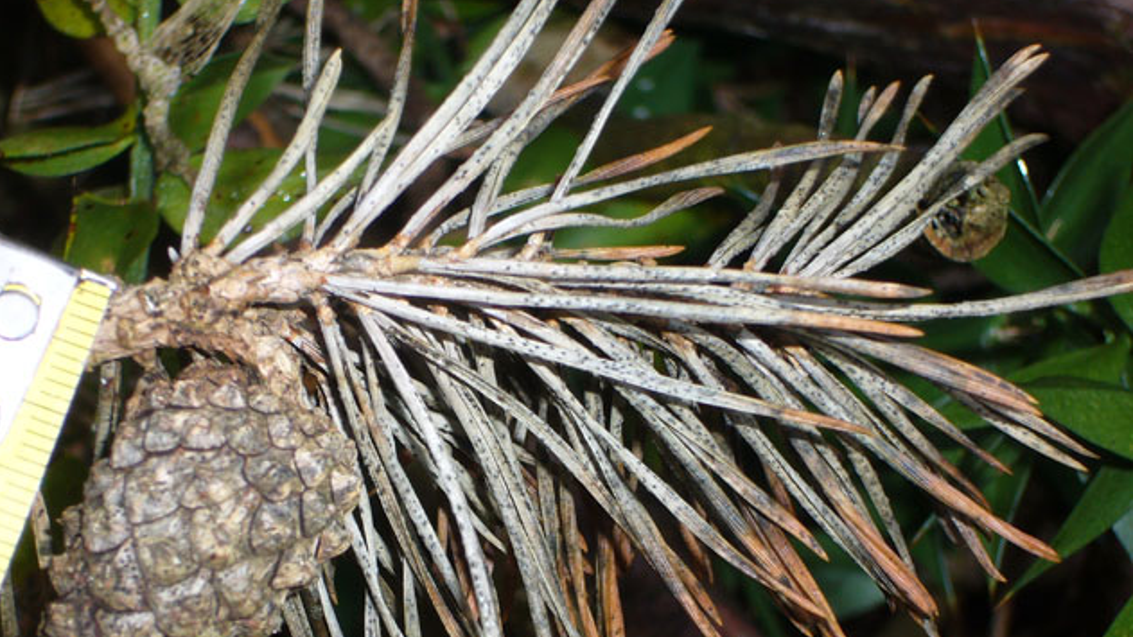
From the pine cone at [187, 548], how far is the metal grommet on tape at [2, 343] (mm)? 20mm
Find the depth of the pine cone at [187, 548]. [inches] 3.7in
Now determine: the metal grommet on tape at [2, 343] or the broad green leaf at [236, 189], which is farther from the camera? the broad green leaf
